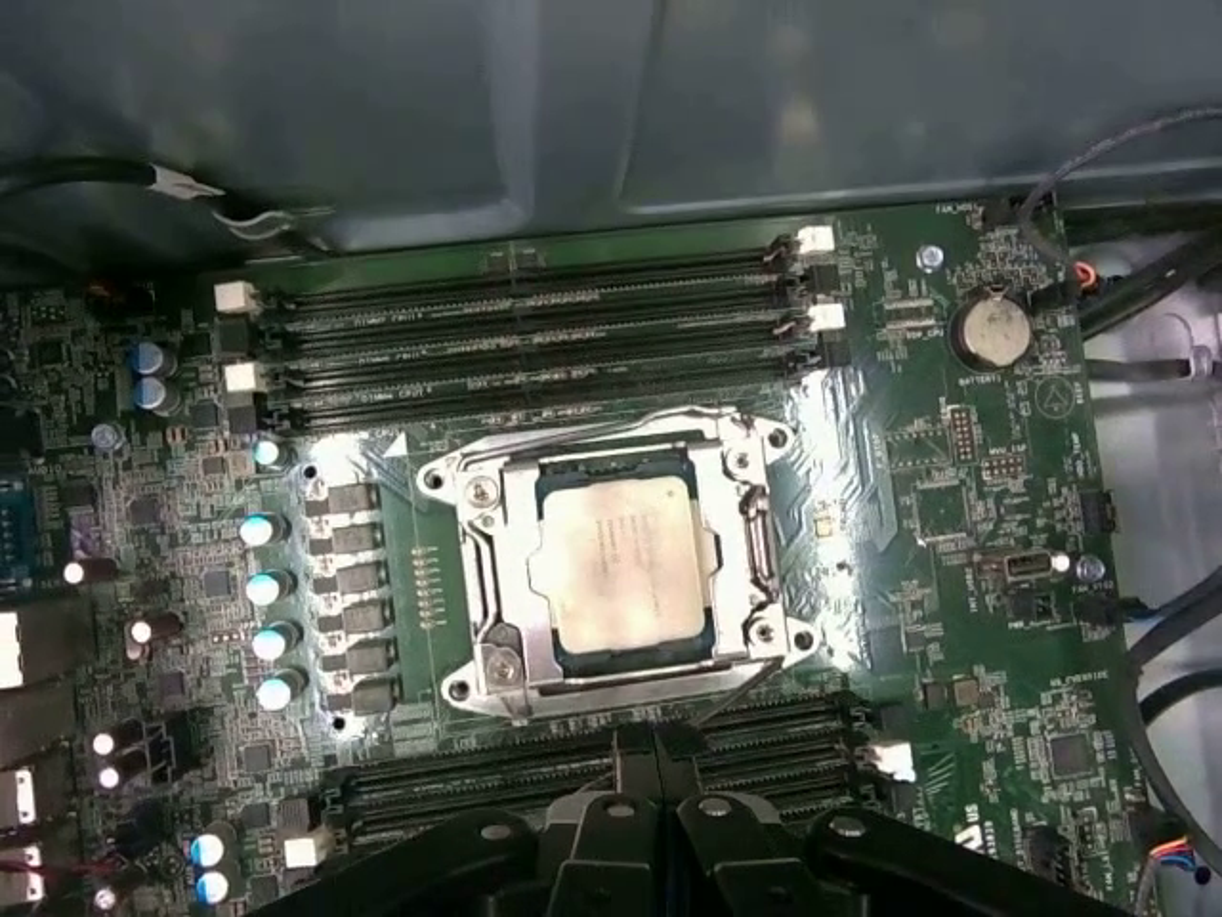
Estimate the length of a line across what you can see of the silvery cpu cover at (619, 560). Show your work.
Physical span ≈ 8.2 cm
Edge pixels: (464, 580), (773, 542)
Apparent span = sqrt((773 - 464)^2 + (580 - 542)^2) = 311 px
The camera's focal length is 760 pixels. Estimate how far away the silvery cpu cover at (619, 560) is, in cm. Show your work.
Depth = focal length * physical span / apparent span = 760 * 8.2 / 311 = 20.0 cm
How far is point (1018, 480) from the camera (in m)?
0.217
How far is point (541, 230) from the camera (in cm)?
20.6
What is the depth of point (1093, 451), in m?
0.219
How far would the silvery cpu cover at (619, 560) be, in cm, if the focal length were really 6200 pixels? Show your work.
Depth = focal length * physical span / apparent span = 6200 * 8.2 / 311 = 163.5 cm
